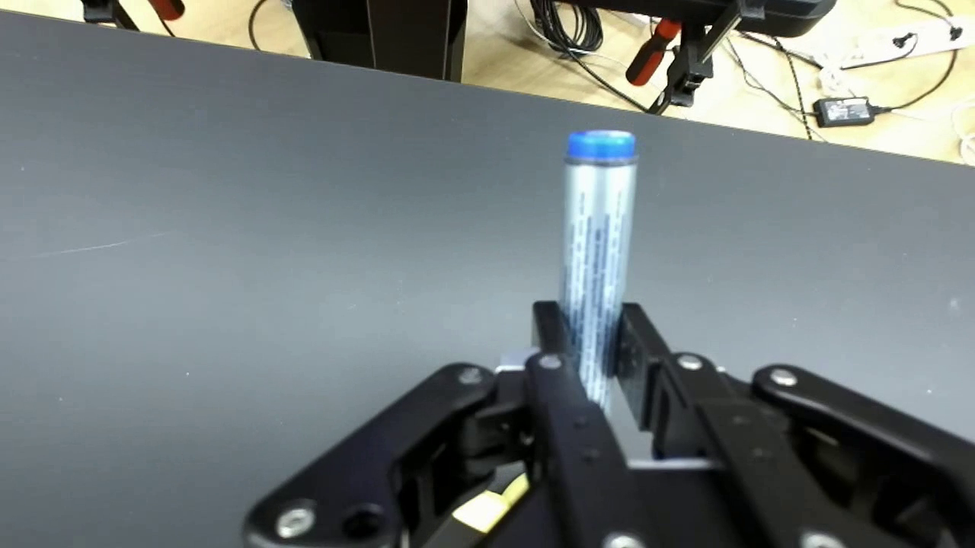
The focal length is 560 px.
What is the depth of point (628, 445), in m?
0.36
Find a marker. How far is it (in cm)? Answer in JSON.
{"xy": [599, 237], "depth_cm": 15.2}
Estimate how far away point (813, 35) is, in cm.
142.2
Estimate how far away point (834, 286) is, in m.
0.41
